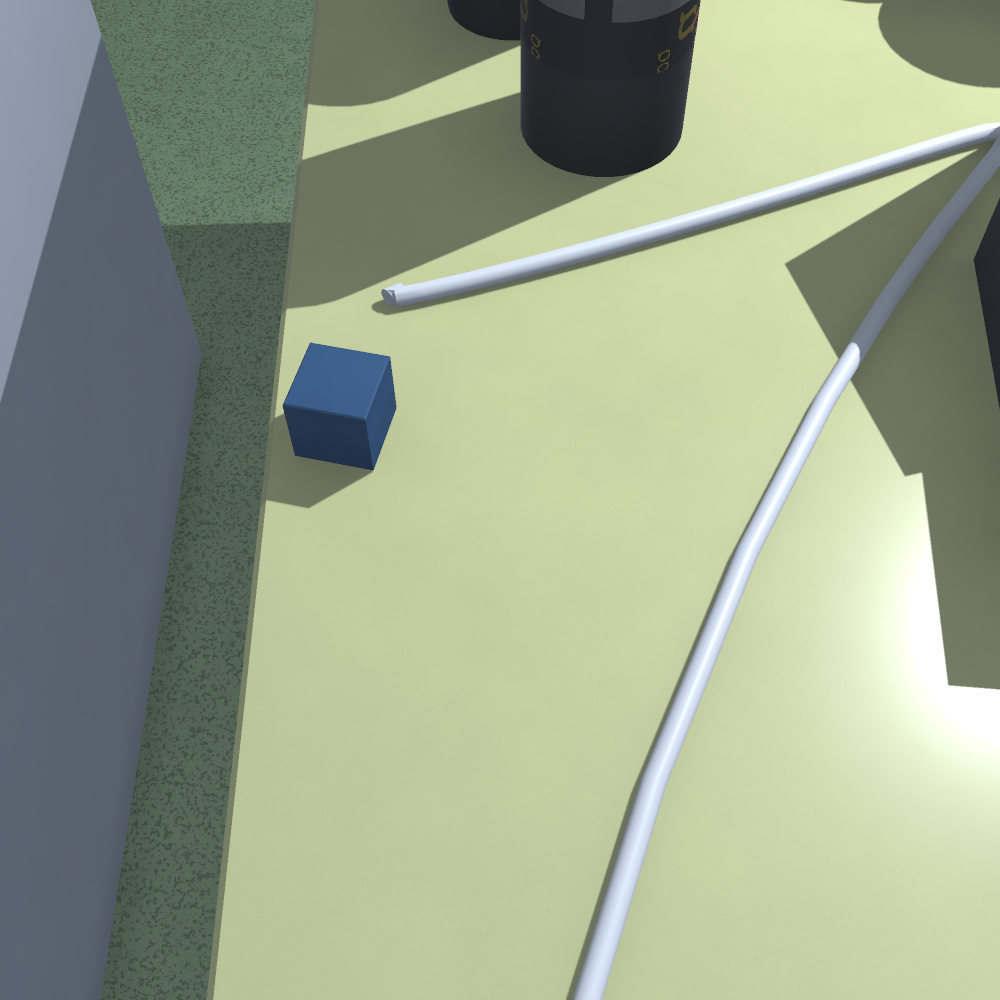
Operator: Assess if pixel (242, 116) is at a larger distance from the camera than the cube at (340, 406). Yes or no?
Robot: Yes.
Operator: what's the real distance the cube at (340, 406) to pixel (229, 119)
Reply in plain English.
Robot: The straight-line distance between the cube at (340, 406) and pixel (229, 119) is 140.8 cm.
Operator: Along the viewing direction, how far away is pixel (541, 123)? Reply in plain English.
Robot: From the viewpoint of this photo, pixel (541, 123) is 42.4 cm away.
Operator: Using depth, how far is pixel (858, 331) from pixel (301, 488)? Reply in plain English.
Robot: The segment joining pixel (858, 331) and pixel (301, 488) has a length of 18.0 cm.
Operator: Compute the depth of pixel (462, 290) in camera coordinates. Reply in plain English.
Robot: The z-distance from the camera to pixel (462, 290) is 39.5 cm.
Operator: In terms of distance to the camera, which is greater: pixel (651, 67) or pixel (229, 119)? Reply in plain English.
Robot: When pixel (651, 67) and pixel (229, 119) are compared by camera distance, the farther is pixel (229, 119).
